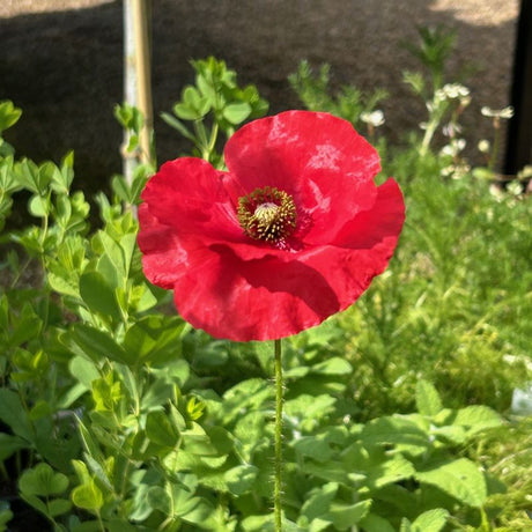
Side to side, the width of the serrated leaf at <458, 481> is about 1.4 cm.
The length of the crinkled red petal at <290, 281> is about 6.2 cm.
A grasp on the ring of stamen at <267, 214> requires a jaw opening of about 1.8 cm.
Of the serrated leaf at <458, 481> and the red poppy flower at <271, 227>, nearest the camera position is the red poppy flower.
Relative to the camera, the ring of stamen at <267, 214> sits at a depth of 40.7 cm.
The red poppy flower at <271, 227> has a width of 7.4 cm.
